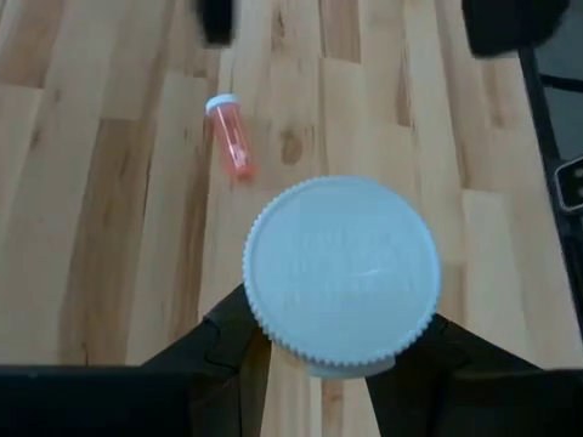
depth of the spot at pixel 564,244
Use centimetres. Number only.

35.2

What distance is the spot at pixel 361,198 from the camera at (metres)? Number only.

0.064

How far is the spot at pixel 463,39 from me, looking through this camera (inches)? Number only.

16.3

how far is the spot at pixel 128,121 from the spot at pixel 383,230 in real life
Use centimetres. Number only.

28.8

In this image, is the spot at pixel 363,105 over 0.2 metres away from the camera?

yep

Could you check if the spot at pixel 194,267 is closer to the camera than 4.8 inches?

nope

